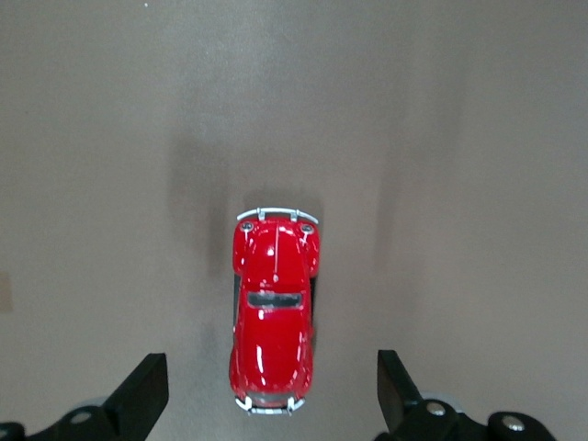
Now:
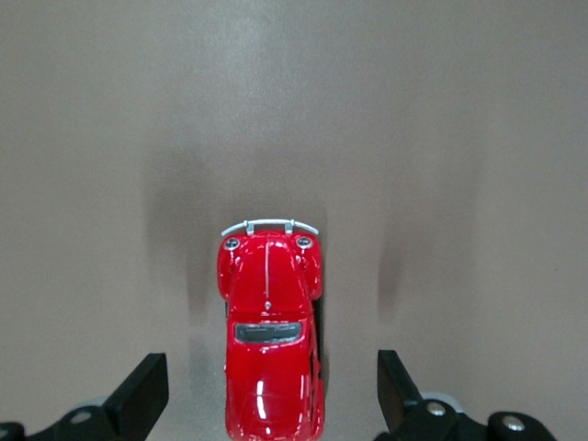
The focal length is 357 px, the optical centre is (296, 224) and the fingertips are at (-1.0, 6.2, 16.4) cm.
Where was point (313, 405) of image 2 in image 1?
[305, 364]
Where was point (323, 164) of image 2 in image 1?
[324, 161]
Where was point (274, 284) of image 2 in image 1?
[281, 261]
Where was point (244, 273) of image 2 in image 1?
[257, 252]
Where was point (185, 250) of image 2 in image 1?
[202, 231]
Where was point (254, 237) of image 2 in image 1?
[266, 222]
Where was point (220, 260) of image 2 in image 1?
[235, 240]
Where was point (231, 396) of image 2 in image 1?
[240, 351]
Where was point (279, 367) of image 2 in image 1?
[281, 329]
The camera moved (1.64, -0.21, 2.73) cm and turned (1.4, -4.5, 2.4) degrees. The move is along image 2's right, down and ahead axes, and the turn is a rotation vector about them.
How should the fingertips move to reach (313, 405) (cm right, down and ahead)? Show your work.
Match in image 1: (305, 364)
Lens distortion: small
Without the rotation = (305, 364) rotated by (-1.4, 4.5, -2.4) degrees = (340, 374)
Disparity in y = 374 − 405 = -31 px
Pixels from centre = 374 − 224 = 150 px
Depth = (focal length × move down − pixels from centre × move ahead) ÷ disparity = (357 × (-0.21) − 150 × 2.73) ÷ (-31) = (-74.97 − 409.5) ÷ (-31) = -484.47 ÷ (-31) = 15.6 cm
Right of the camera = (x − centre x) × depth ÷ focal length = (313 − 296) × 15.6 ÷ 357 = 0.7 cm
Down from the camera = (y − centre y) × depth ÷ focal length = (405 − 224) × 15.6 ÷ 357 = 7.9 cm
Offset = (right, down, depth) − fingertips = (0.7, 7.9, 15.6) − (-1.0, 6.2, 16.4) = (1.7, 1.7, -0.8) cm
Would the fingertips close on that exact spot? maybe
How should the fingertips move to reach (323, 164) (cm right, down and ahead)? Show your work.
Match in image 1: (324, 161)
Lens distortion: small
Without the rotation = (324, 161) rotated by (-1.4, 4.5, -2.4) degrees = (350, 168)
Disparity in x = 350 − 323 = 27 px
Pixels from centre = 350 − 296 = 54 px
Depth = (focal length × move right − pixels from centre × move ahead) ÷ disparity = (357 × 1.64 − 54 × 2.73) ÷ 27 = (585.48 − 147.42) ÷ 27 = 438.06 ÷ 27 = 16.2 cm
Right of the camera = (x − centre x) × depth ÷ focal length = (323 − 296) × 16.2 ÷ 357 = 1.2 cm
Down from the camera = (y − centre y) × depth ÷ focal length = (164 − 224) × 16.2 ÷ 357 = -2.7 cm
Offset = (right, down, depth) − fingertips = (1.2, -2.7, 16.2) − (-1.0, 6.2, 16.4) = (2.2, -8.9, -0.2) cm
Would the fingertips close on that exact spot? no
